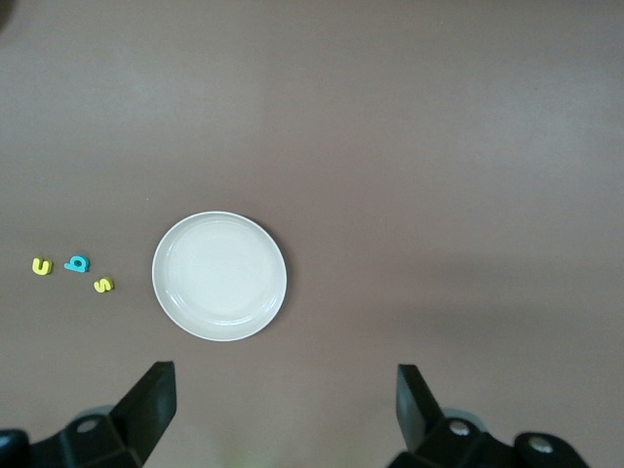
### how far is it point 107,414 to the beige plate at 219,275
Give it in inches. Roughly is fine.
19 inches.

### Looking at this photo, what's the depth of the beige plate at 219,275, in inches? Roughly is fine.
23 inches.

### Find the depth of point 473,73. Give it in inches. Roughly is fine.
20 inches.

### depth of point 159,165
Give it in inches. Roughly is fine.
22 inches.

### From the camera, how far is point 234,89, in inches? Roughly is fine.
21 inches.

